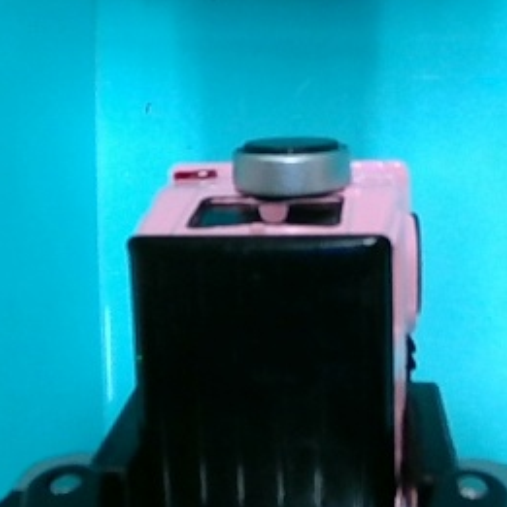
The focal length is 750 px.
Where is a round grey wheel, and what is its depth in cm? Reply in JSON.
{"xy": [292, 166], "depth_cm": 11.8}
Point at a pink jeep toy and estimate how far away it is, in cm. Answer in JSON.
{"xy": [379, 214], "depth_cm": 11.4}
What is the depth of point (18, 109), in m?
0.181
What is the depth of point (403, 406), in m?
0.136
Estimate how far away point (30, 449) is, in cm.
19.5
